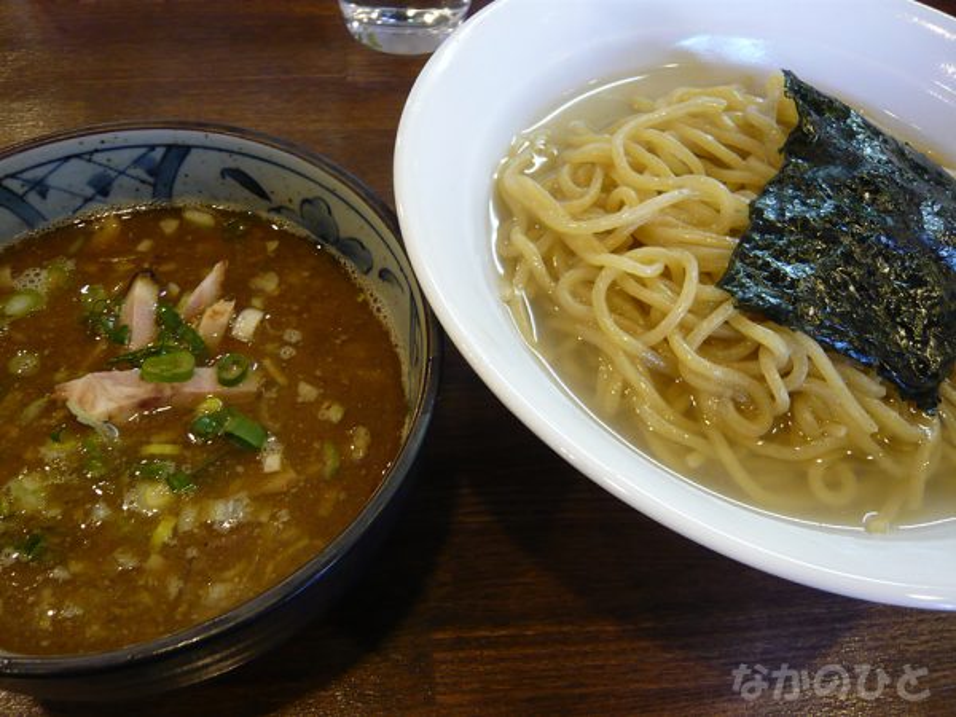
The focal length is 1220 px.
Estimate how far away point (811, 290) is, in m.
0.314
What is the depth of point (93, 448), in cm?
29.4
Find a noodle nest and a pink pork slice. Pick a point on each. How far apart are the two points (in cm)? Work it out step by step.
Noodle nest: pixel (682, 332), depth ≈ 32.7 cm
Pink pork slice: pixel (139, 394), depth ≈ 29.9 cm
Gap across the image ≈ 13.9 cm
Depth gap = 32.7 - 29.9 = 2.8 cm
Straight-line distance = √(gap across the image² + depth gap²) = √(13.9² + 2.8²) = 14.2 cm
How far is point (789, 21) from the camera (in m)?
0.391
